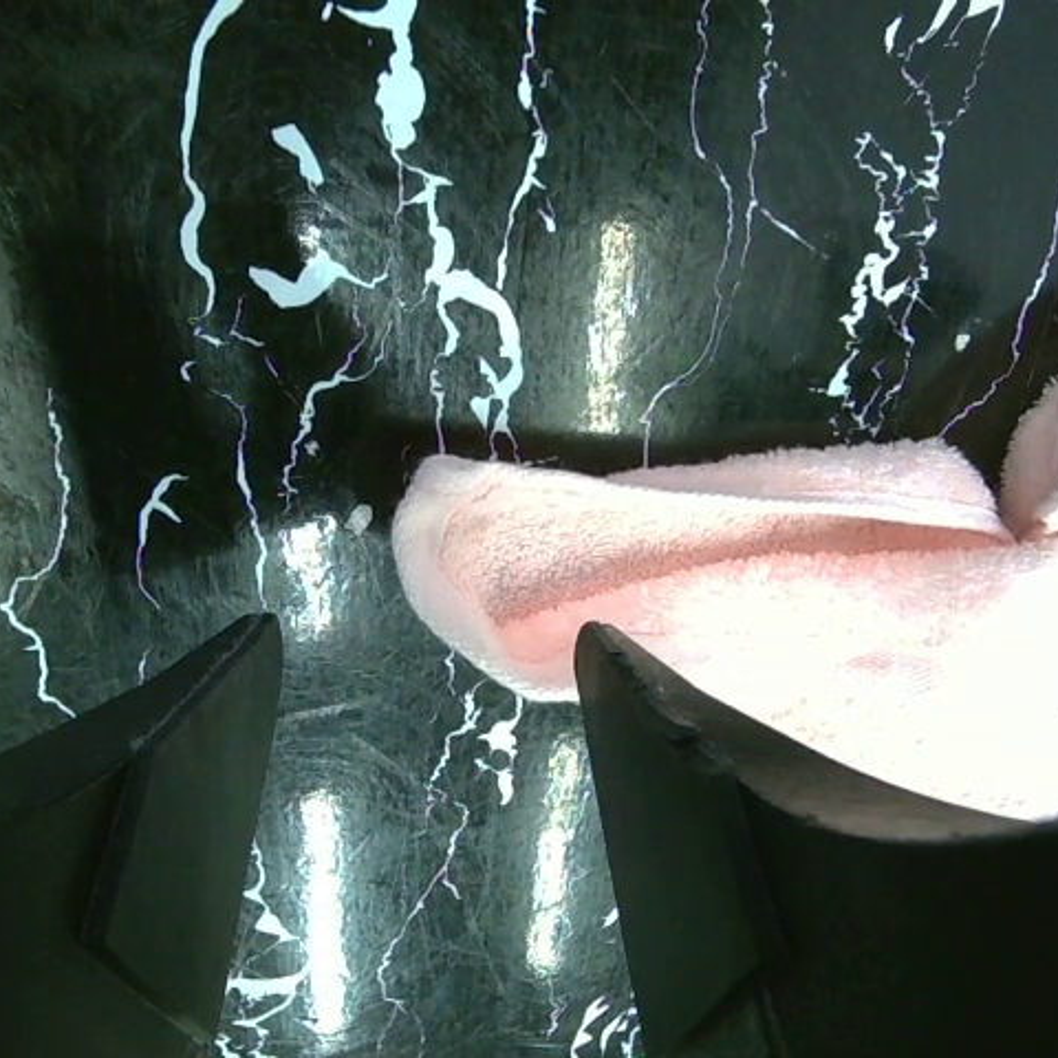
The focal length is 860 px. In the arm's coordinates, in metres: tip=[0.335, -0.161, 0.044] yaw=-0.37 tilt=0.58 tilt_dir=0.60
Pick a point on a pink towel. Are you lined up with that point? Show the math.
Pink towel: at (937, 638)
Where the gripper would land: (372, 569)
Gap right in the picture ≈ 0.128 m
Gap up in the picture ≈ -0.021 m
Picture right, in the arm's axes = (cos(yaw), sin(yaw)) = (cos(-0.37), sin(-0.37)) = (0.932, -0.362)
Picture up, in the arm's axes = (-sin(yaw), cos(yaw)) = (0.362, 0.932)
Move = gap right × picture right + gap up × picture up = 0.128 × (0.932, -0.362) + (-0.021) × (0.362, 0.932) = (0.112, -0.066) m
New position = tip + move = (0.335, -0.161) + (0.112, -0.066) = (0.447, -0.227) m
Distance to move = √(0.112² + (-0.066)²) = 0.130 m
Lined up (within 0.02 m)? 0.130 ≥ 0.02, so no
